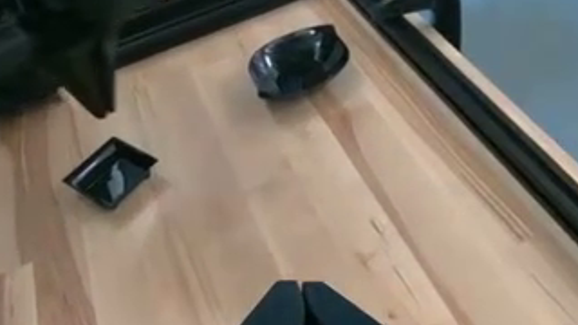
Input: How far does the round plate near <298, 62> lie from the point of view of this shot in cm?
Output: 53.5 cm
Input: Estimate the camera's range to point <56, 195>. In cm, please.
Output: 50.2 cm
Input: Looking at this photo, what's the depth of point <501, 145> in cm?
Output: 44.5 cm
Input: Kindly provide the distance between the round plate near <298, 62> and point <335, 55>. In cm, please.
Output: 3.3 cm
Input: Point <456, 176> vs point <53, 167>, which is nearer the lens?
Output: Point <456, 176>
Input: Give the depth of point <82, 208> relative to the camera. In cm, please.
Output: 48.6 cm
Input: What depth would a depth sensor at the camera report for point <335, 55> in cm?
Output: 53.5 cm
